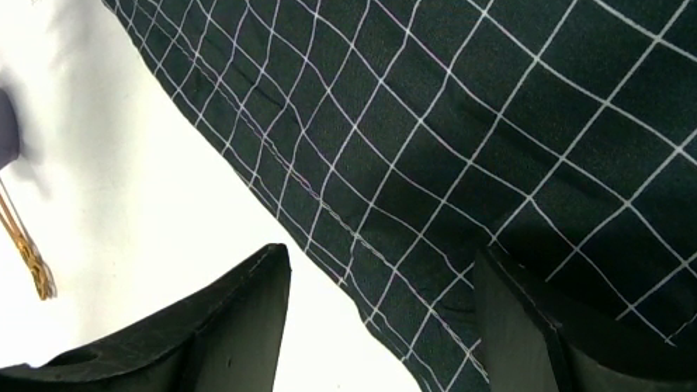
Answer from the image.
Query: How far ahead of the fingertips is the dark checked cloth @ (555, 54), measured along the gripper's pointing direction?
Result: Roughly 1.8 cm ahead of the tips.
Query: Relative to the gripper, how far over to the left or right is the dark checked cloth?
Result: Just about 3.8 cm right.
